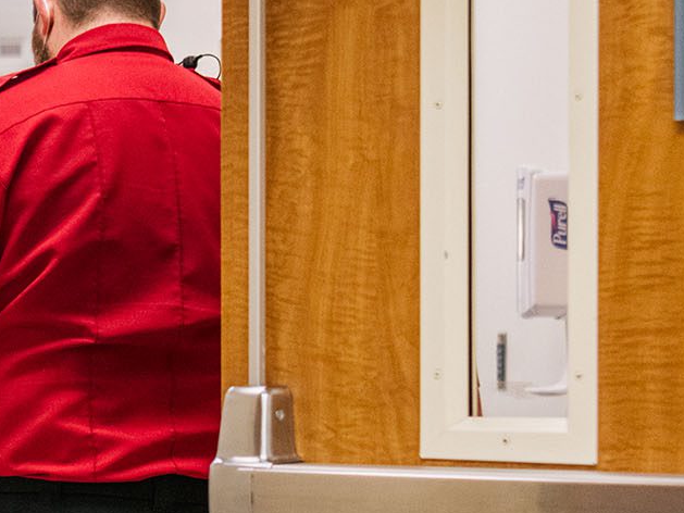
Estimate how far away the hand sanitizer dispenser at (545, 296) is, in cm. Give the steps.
Endpoints: (542, 169), (542, 396)
Actual span ≈ 30.1 cm
Span in pixels = 396 - 169 = 227 px
Focal length ≈ 1820 px
Distance from the camera = focal length · actual span / span in pixels = 1820 · 30.1 / 227 = 241.3 cm
